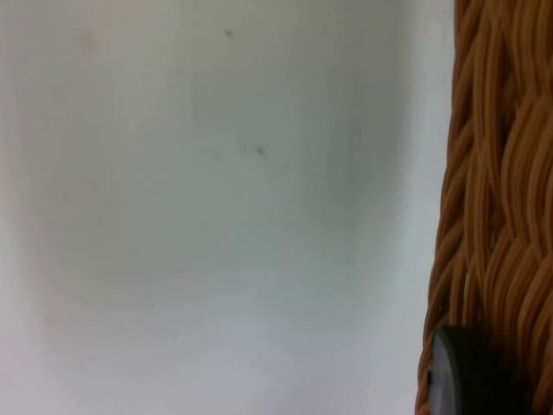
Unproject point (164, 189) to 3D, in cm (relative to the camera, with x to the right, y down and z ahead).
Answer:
(-5.5, -1.3, 25.3)

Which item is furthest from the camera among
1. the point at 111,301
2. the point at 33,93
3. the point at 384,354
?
the point at 384,354

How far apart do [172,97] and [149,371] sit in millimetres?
138

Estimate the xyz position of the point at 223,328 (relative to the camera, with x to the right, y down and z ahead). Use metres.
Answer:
(-0.031, 0.060, 0.288)

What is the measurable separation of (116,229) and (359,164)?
5.50 inches

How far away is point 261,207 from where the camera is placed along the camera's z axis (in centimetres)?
28.2

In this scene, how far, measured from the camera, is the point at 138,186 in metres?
0.247

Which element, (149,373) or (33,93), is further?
(149,373)

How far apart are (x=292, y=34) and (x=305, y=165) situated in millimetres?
67

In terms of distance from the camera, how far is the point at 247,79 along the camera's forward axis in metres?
0.260

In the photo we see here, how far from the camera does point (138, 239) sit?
0.830 feet

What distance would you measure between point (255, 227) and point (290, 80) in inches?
3.09

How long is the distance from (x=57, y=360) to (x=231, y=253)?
0.096 metres

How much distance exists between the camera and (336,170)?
0.299m

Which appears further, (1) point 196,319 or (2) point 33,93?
(1) point 196,319

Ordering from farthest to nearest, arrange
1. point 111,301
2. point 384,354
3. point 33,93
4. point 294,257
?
point 384,354 > point 294,257 > point 111,301 > point 33,93

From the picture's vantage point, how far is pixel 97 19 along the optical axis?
0.222m

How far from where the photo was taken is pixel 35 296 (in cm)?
23.6

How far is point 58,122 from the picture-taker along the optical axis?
8.83 inches

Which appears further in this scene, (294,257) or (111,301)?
(294,257)

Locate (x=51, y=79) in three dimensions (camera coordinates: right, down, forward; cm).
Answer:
(-9.4, -5.7, 21.9)

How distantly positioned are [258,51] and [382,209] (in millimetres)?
122

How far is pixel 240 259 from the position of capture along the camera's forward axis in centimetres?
28.3
